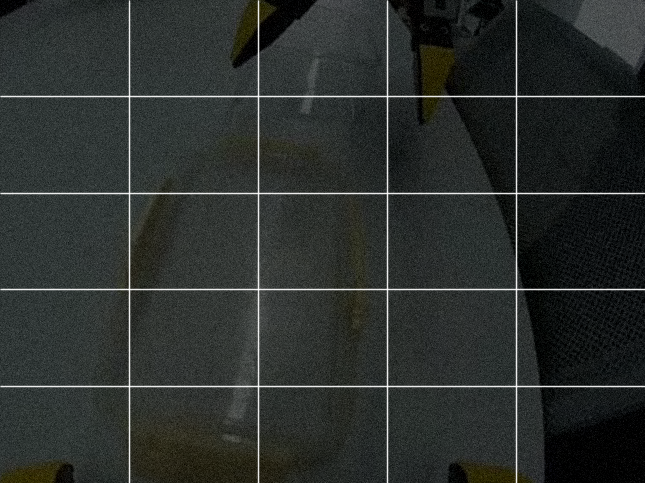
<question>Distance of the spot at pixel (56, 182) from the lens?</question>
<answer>I'd say 0.198 m.</answer>
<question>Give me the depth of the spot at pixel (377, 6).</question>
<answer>It's about 0.690 m away.</answer>
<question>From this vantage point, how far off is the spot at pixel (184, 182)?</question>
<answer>Approximately 0.212 m.</answer>
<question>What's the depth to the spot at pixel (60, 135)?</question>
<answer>Looks like 0.232 m.</answer>
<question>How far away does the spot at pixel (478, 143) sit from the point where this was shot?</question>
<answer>0.371 m.</answer>
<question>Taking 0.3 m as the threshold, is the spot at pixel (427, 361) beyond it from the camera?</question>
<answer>no</answer>
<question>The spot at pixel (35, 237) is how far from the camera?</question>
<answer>Roughly 0.168 m.</answer>
